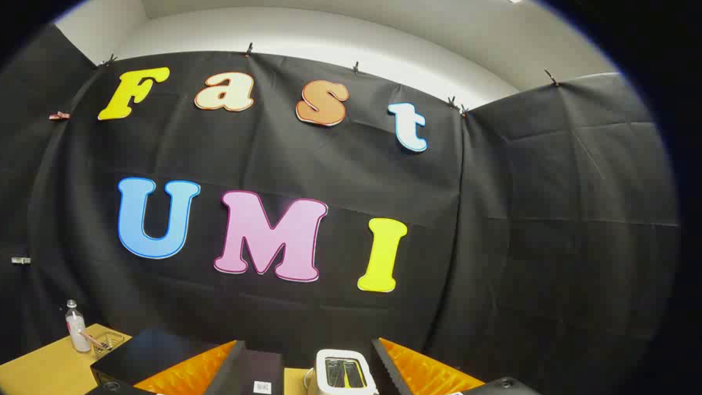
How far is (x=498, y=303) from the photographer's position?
0.77m

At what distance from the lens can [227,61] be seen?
0.87 m

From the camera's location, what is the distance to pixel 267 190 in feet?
2.64

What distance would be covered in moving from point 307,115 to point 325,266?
0.63 meters

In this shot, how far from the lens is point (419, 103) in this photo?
112.1cm

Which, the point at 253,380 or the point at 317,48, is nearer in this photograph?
the point at 253,380

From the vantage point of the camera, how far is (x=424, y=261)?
94.0cm

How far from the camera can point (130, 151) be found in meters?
0.67

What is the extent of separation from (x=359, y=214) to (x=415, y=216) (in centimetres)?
23.0

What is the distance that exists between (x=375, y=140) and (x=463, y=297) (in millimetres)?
786

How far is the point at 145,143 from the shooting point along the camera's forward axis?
0.70m

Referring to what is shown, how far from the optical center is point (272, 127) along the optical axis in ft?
2.82

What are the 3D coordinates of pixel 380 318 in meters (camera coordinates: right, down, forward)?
(0.123, 0.496, 0.832)

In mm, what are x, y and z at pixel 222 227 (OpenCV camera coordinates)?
(-404, 98, 731)

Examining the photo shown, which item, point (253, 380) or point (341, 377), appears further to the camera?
point (341, 377)

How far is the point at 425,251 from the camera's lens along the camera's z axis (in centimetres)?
95.0

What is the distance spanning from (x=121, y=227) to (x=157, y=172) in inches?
10.22

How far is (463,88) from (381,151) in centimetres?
85.6

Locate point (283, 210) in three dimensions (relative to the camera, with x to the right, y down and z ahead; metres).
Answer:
(-0.217, 0.047, 0.808)

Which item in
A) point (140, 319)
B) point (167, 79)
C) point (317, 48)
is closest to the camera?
point (140, 319)

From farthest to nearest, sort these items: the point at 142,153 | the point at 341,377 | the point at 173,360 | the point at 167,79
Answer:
the point at 167,79, the point at 142,153, the point at 341,377, the point at 173,360

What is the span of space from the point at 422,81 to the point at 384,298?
1.20 meters

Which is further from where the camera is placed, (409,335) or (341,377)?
(409,335)
